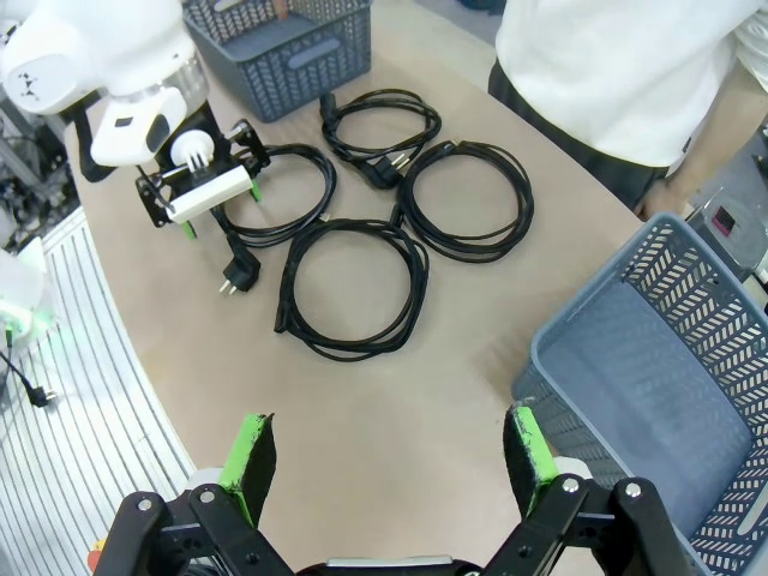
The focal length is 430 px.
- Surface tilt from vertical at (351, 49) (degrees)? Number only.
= 3
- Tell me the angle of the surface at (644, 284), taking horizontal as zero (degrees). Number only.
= 87
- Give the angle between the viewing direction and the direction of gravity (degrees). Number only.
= 25
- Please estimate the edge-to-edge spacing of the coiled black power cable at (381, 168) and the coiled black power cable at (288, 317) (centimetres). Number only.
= 4.4
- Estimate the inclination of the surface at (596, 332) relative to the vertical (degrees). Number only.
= 90
